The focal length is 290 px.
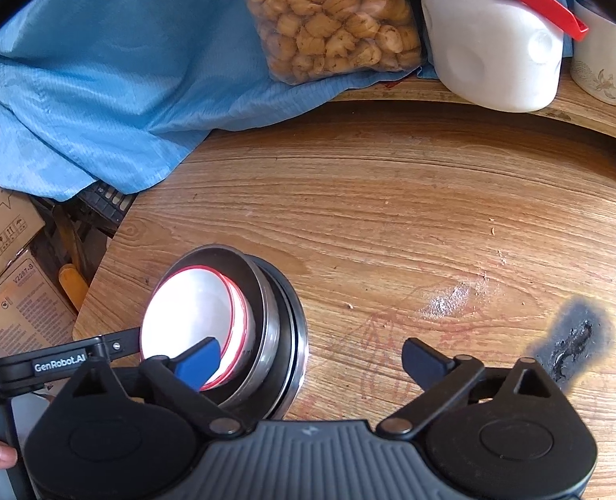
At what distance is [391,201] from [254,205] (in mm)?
148

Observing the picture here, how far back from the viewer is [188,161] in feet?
1.421

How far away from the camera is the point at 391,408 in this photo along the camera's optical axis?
17.1 centimetres

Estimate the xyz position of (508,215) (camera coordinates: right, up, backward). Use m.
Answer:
(0.167, 0.031, -0.202)

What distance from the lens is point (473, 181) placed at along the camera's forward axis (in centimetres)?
23.1

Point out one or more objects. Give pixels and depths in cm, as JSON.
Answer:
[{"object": "white bowl", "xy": [185, 316], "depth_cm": 18.6}, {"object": "steel bowl", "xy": [228, 258], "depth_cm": 20.3}, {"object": "white jug", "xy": [492, 54], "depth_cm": 13.1}, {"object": "plate", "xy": [297, 334], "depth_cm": 19.1}]

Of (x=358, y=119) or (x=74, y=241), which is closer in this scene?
(x=358, y=119)

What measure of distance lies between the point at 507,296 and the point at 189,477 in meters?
0.216

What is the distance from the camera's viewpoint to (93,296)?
37.1cm

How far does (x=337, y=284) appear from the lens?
233mm

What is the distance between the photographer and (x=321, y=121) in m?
0.350

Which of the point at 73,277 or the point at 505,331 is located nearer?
the point at 505,331

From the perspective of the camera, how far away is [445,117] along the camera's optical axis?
0.919 feet

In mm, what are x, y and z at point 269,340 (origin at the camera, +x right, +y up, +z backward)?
(-24, -56, -176)

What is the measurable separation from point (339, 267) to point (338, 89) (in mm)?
172

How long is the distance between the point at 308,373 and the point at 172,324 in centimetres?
10.6

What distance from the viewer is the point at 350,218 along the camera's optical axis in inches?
10.26

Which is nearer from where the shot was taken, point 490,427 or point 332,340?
point 490,427
